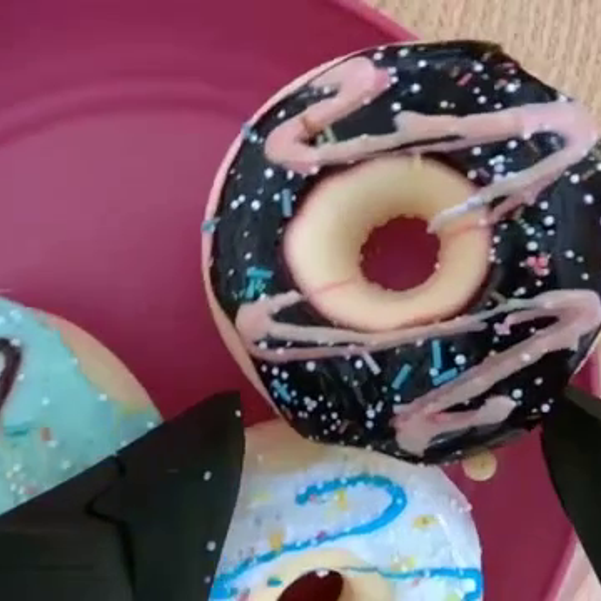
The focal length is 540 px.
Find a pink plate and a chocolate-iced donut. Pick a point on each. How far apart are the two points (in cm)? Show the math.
Pink plate: pixel (24, 122), depth ~ 11.1 cm
Chocolate-iced donut: pixel (421, 132), depth ~ 8.7 cm
Offset across the image ~ 7.9 cm
Depth offset = 11.1 - 8.7 = 2.4 cm
Straight-line distance = sqrt(offset across the image**2 + depth offset**2) = sqrt(7.9**2 + 2.4**2) = 8.3 cm
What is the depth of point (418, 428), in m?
0.09
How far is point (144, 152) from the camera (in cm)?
11.8
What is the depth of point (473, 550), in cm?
11.3
